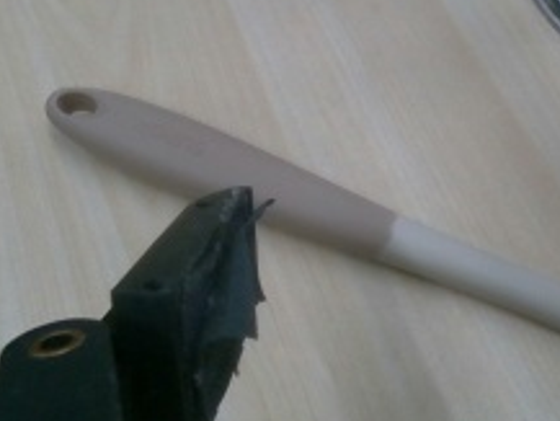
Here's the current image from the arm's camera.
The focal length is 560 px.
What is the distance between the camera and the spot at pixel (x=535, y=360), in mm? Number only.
162
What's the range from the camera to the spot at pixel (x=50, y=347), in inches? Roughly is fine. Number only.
3
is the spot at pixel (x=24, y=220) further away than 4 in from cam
Yes
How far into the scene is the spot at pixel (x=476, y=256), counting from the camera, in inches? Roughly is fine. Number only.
7
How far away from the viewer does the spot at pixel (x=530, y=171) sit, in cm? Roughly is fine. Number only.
19
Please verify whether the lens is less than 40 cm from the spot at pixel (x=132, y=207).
Yes
